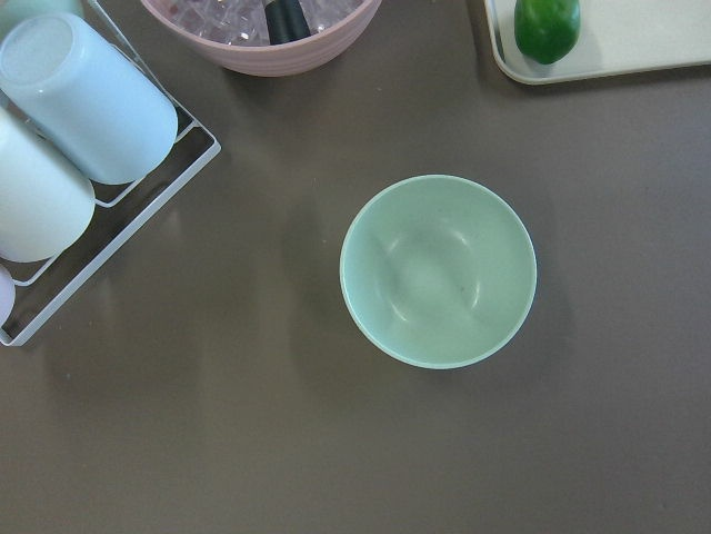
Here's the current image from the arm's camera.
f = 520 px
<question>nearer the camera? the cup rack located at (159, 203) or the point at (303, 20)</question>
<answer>point at (303, 20)</answer>
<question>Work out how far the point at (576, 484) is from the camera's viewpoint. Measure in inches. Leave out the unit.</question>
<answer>15.0</answer>
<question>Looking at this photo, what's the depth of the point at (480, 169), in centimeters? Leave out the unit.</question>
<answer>42.4</answer>
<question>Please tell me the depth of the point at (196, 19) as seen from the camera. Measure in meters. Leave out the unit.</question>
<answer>0.389</answer>
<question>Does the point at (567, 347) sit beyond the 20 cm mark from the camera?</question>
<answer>yes</answer>
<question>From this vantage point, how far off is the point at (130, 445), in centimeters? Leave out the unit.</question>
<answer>39.2</answer>
